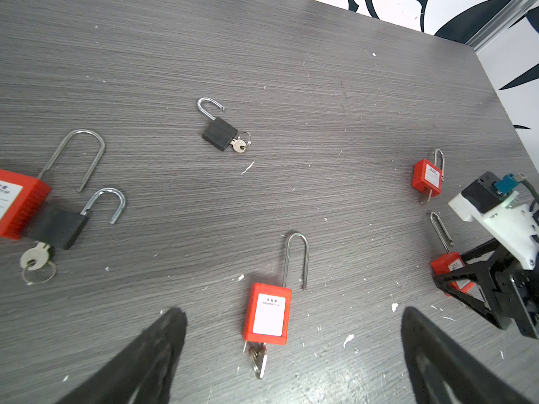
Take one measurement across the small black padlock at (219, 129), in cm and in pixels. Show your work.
Actual size ≈ 7.6 cm
Opposite edges: (197, 105), (241, 152)
Size in pixels = √((241 - 197)² + (152 - 105)²) = 64 px
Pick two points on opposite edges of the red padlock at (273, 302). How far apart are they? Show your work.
Actual size ≈ 4.1 cm
Opposite edges: (250, 294), (289, 309)
Size in pixels = √((289 - 250)² + (309 - 294)²) = 42 px
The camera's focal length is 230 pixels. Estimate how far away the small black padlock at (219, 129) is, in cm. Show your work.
Depth = focal length · actual size / size in pixels = 230 · 7.6 / 64 = 27.3 cm
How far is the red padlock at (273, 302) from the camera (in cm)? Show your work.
Depth = focal length · actual size / size in pixels = 230 · 4.1 / 42 = 22.5 cm
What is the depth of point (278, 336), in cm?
20.7
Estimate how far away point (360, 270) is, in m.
0.282
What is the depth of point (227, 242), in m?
0.239
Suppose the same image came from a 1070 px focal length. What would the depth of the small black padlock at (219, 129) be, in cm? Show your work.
Depth = focal length · actual size / size in pixels = 1070 · 7.6 / 64 = 127.1 cm
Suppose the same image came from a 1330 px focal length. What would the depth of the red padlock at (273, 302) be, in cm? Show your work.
Depth = focal length · actual size / size in pixels = 1330 · 4.1 / 42 = 129.8 cm
